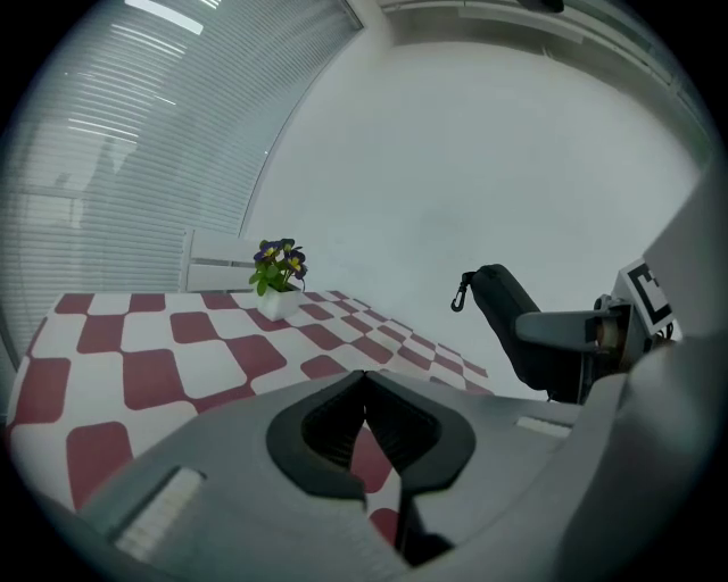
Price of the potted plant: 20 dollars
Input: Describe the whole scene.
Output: A gripper with dark fingers is seen up close over a table with a red and white checkered surface. A small white pot of purple and yellow flowers stands on the table, with white blinds to the left and a plain white wall behind. On the right, a black object with a clip hangs by another piece of equipment.
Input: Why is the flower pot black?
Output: The flower pot is actually white, not black.
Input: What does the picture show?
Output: It shows a wide-angle view from a gripper facing a checkered table with a small potted plant on it.
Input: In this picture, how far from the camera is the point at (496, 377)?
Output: 455 millimeters
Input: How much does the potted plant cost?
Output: The potted plant costs 20 dollars.
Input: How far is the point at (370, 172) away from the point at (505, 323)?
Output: 751 millimeters
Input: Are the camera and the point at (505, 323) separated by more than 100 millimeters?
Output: yep
